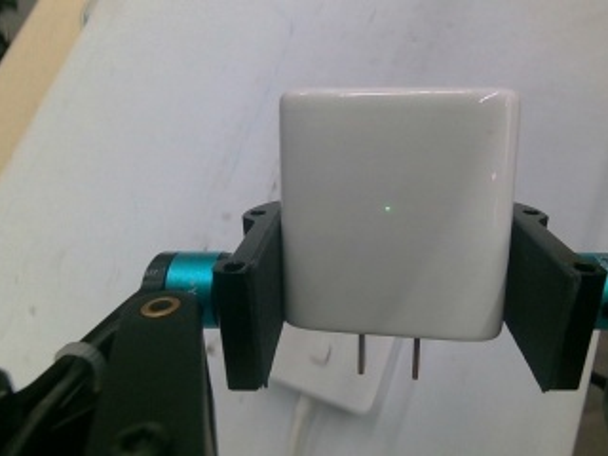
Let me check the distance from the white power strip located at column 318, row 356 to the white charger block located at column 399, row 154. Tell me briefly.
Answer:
I get 8.3 inches.
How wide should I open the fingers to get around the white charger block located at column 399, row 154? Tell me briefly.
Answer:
Somewhere near 2.0 inches.
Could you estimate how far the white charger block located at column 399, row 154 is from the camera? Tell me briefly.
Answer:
The camera is 3.4 inches from the white charger block located at column 399, row 154.
